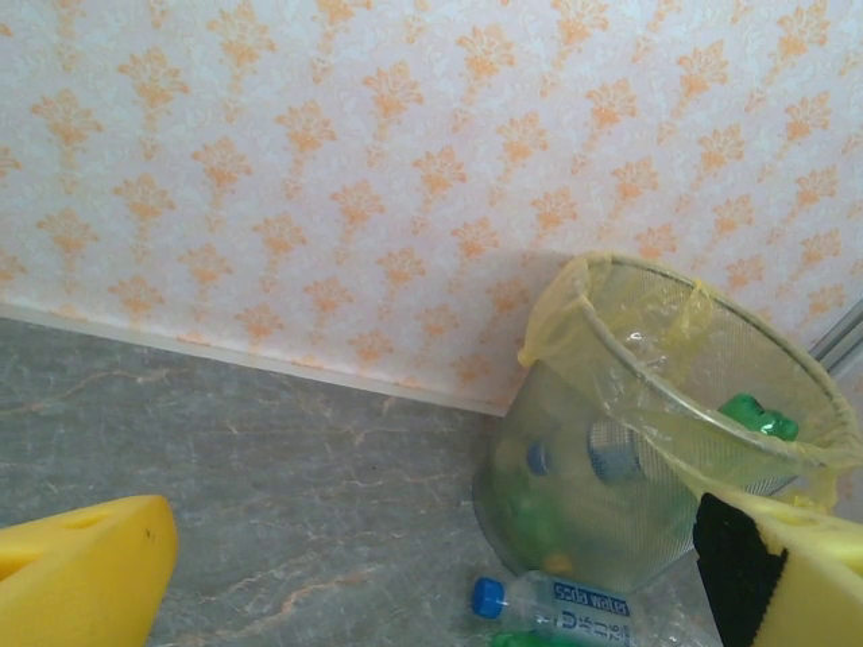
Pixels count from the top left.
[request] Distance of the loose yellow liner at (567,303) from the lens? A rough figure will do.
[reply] 449mm from the camera.
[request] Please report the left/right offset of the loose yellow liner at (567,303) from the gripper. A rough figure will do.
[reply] 114mm right, approximately.
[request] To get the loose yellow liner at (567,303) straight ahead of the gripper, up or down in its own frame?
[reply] It's down in the gripper's frame.
